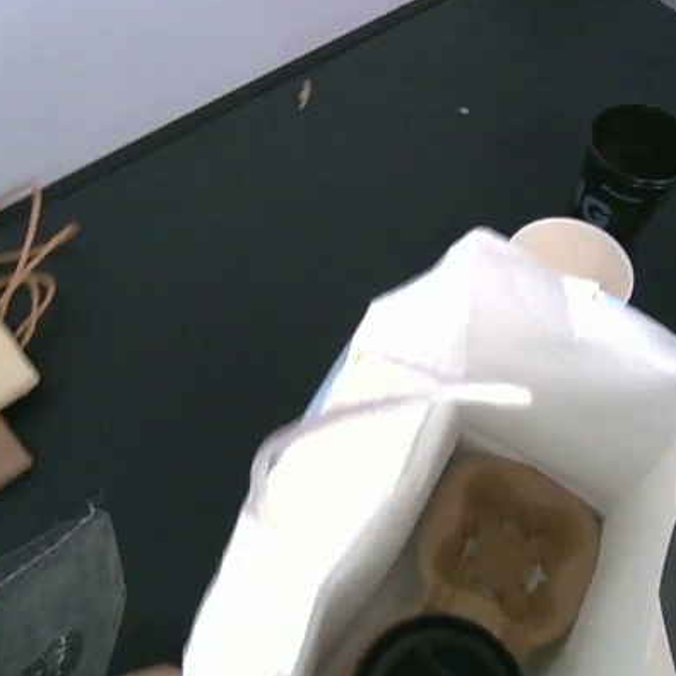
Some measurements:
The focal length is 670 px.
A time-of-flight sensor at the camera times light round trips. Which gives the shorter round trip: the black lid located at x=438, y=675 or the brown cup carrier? the black lid
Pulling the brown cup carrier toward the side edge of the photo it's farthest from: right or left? left
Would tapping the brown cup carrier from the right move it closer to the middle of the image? yes
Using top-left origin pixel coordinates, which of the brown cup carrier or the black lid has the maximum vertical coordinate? the black lid
